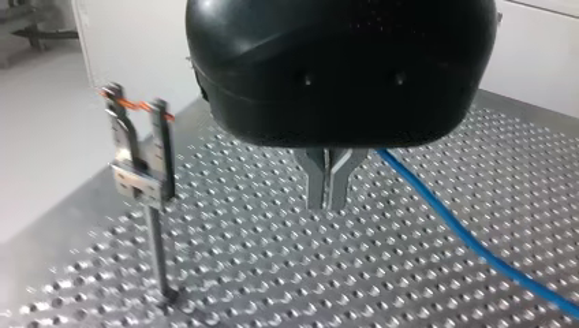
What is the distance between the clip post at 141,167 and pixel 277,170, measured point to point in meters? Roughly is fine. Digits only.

0.22

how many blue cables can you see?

there's one blue cable.

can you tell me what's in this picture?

a black gripper housing with grey jaws hangs over a perforated metal plate, with a forked metal stand holding something thin and orange on the left and a blue cable on the right.

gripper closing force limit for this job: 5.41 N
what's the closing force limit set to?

the closing force limit is 5.41 N.

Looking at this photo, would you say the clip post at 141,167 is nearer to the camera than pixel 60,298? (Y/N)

Y

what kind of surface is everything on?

a grey metal plate full of holes

